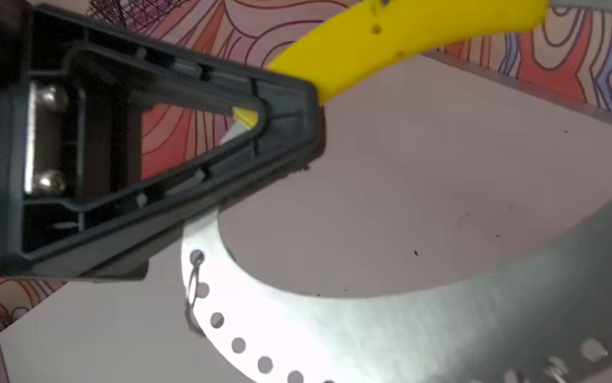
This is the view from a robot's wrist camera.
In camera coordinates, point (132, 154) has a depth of 148 millimetres.
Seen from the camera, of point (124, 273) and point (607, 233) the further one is point (124, 273).
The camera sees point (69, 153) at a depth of 127 millimetres.
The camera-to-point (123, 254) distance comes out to 138 millimetres.
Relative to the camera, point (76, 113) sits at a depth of 130 millimetres.
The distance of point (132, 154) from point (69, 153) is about 23 millimetres.
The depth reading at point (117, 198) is 119 millimetres.
